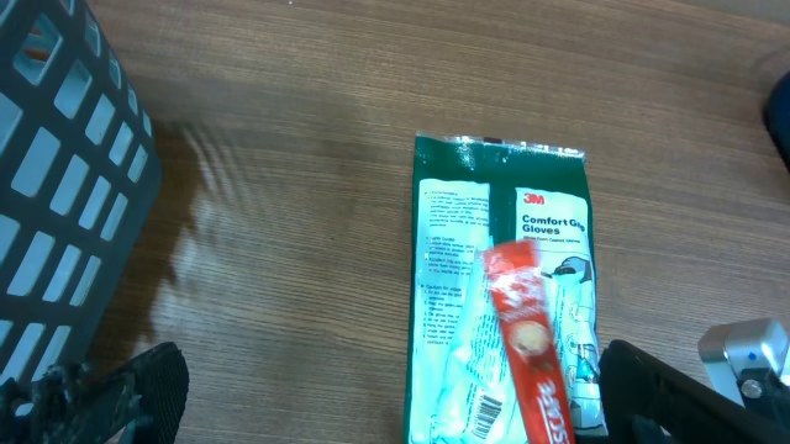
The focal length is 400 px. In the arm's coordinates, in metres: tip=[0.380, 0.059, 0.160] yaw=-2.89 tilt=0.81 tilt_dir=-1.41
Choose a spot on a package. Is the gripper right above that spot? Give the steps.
Package: pixel (463, 271)
Going straight down, the gripper lands at: (368, 367)
Gap right in the image ≈ 0.060 m
Gap up in the image ≈ 0.060 m
Image right, in the arm's axes = (cos(yaw), sin(yaw)) = (cos(-2.89), sin(-2.89)) = (-0.969, -0.249)
Image up, in the arm's axes = (-sin(yaw), cos(yaw)) = (0.249, -0.969)
Move = gap right × image right + gap up × image up = 0.060 × (-0.969, -0.249) + 0.060 × (0.249, -0.969) = (-0.043, -0.073) m
Target = tip + move = (0.380, 0.059) + (-0.043, -0.073) = (0.337, -0.014) m
Distance to move = √((-0.043)² + (-0.073)²) = 0.085 m
Lined up (within 0.02 m)? 0.085 ≥ 0.02, so no
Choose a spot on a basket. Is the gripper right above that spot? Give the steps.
Basket: pixel (62, 185)
Going straight down, the gripper lands at: (368, 367)
Gap right in the image ≈ -0.138 m
Gap up in the image ≈ 0.071 m
Image right, in the arm's axes = (cos(yaw), sin(yaw)) = (cos(-2.89), sin(-2.89)) = (-0.969, -0.249)
Image up, in the arm's axes = (-sin(yaw), cos(yaw)) = (0.249, -0.969)
Move = gap right × image right + gap up × image up = -0.138 × (-0.969, -0.249) + 0.071 × (0.249, -0.969) = (0.151, -0.034) m
Target = tip + move = (0.380, 0.059) + (0.151, -0.034) = (0.531, 0.025) m
Distance to move = √(0.151² + (-0.034)²) = 0.155 m
Lined up (within 0.02 m)? 0.155 ≥ 0.02, so no
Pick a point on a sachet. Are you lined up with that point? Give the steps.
Sachet: pixel (525, 339)
Going straight down, the gripper lands at: (368, 367)
Gap right in the image ≈ 0.084 m
Gap up in the image ≈ 0.014 m
Image right, in the arm's axes = (cos(yaw), sin(yaw)) = (cos(-2.89), sin(-2.89)) = (-0.969, -0.249)
Image up, in the arm's axes = (-sin(yaw), cos(yaw)) = (0.249, -0.969)
Move = gap right × image right + gap up × image up = 0.084 × (-0.969, -0.249) + 0.014 × (0.249, -0.969) = (-0.078, -0.034) m
Target = tip + move = (0.380, 0.059) + (-0.078, -0.034) = (0.302, 0.025) m
Distance to move = √((-0.078)² + (-0.034)²) = 0.085 m
Lined up (within 0.02 m)? 0.085 ≥ 0.02, so no
